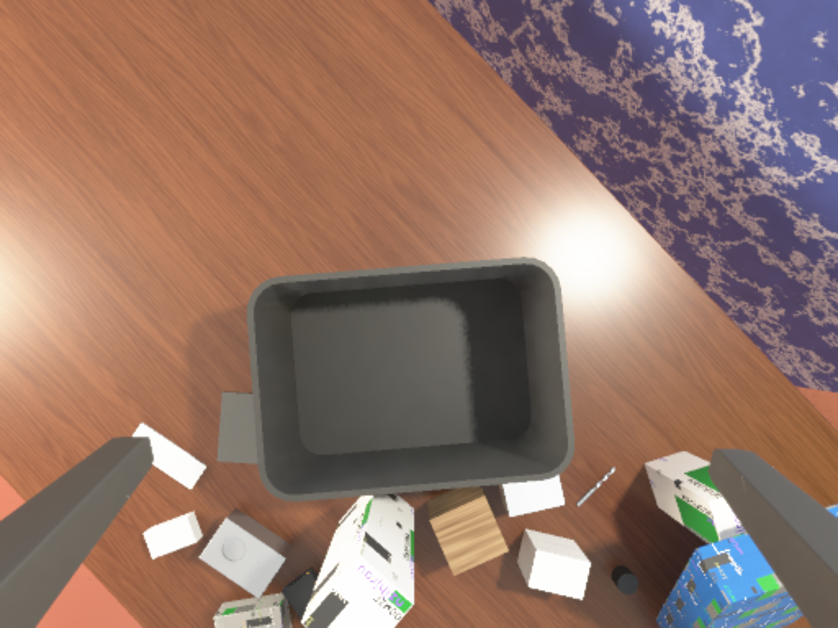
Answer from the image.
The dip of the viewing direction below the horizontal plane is 88 degrees.
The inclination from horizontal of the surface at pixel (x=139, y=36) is 0 degrees.
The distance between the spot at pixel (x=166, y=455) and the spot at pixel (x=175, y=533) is 8.0 centimeters.
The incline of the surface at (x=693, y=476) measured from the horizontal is 90 degrees.
